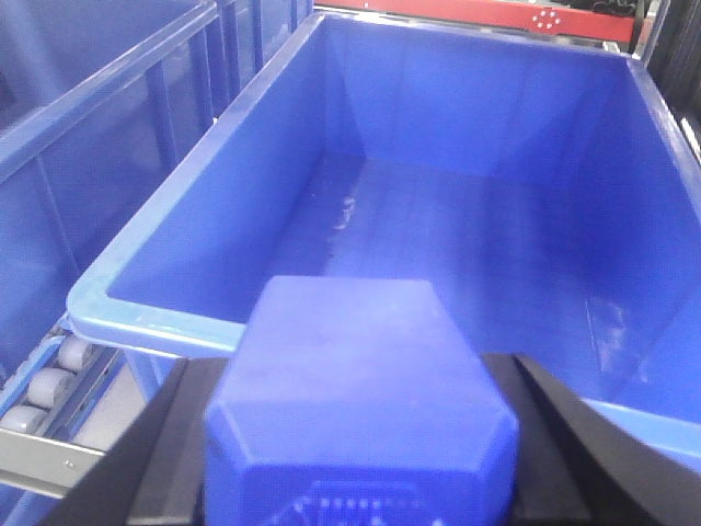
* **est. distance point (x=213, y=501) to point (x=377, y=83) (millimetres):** 597
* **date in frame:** no
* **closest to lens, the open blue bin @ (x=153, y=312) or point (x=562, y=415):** point (x=562, y=415)
